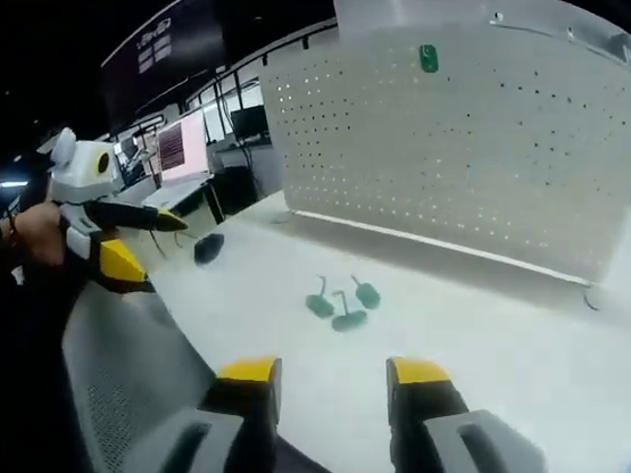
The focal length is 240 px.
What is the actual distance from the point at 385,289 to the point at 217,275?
312 mm

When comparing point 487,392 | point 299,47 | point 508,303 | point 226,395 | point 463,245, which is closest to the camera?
point 226,395

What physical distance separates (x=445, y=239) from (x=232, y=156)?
9.214ft

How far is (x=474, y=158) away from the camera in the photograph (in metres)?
0.278

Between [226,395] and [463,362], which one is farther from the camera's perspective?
[463,362]

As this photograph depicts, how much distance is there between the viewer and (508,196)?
26.5cm

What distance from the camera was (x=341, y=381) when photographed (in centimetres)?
22.3

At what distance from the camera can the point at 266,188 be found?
9.061ft

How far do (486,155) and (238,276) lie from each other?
0.455 metres

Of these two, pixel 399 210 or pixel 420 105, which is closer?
pixel 420 105

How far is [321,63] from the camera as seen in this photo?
1.143ft

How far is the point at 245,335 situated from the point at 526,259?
17.88 inches

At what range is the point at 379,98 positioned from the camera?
0.326m

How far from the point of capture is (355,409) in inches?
7.51

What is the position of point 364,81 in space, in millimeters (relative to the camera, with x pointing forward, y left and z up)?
(324, -74, 251)

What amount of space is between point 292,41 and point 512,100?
4601 mm

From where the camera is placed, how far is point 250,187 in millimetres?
2665

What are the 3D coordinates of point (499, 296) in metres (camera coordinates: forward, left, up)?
(0.260, -0.260, -0.083)

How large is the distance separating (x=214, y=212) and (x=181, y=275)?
500 mm

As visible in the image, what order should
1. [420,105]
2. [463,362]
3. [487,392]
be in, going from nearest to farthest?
1. [487,392]
2. [463,362]
3. [420,105]

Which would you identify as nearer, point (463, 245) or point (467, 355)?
point (467, 355)

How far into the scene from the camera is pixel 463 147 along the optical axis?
28.1 cm

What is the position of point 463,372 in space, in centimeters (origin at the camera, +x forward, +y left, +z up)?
(19.2, -15.7, -14.6)
